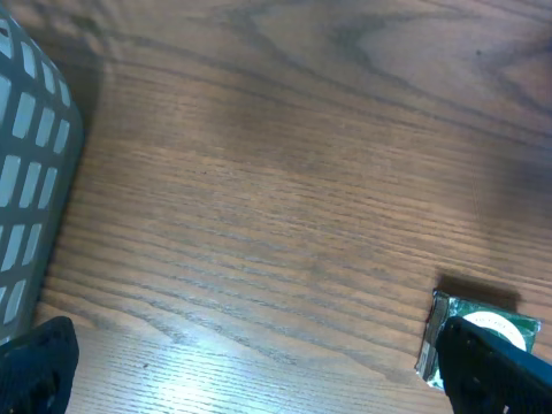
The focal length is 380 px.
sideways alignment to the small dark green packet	right 18 cm
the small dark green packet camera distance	25 cm
